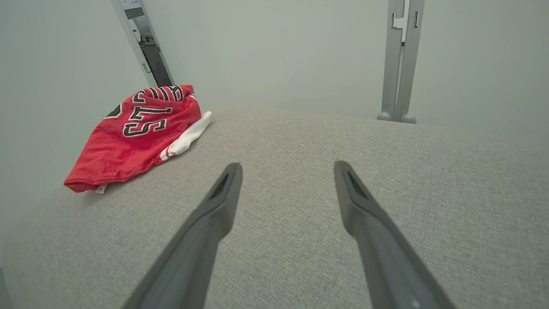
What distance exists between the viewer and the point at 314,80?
746 mm

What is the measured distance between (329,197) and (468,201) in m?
0.131

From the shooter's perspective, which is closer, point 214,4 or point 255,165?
point 255,165

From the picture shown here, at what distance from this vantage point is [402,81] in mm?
609

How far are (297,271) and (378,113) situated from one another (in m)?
0.623

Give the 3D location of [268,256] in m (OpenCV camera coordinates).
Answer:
(-0.005, 0.092, 0.206)

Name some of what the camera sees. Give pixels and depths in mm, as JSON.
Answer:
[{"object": "garment", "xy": [131, 133], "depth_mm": 374}]

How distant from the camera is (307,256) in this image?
0.198 m

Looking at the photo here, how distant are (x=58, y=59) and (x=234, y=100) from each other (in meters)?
0.581

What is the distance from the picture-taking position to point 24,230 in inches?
13.15

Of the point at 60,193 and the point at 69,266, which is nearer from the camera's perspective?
the point at 69,266

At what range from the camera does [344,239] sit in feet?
0.669

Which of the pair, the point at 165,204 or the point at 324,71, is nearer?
the point at 165,204

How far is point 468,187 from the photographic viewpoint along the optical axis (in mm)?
224

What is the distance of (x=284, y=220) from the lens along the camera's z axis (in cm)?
23.4

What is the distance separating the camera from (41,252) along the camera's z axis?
0.944 feet

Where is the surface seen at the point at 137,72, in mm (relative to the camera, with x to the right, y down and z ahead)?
(-505, -301, 837)

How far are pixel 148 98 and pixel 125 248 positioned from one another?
231 millimetres
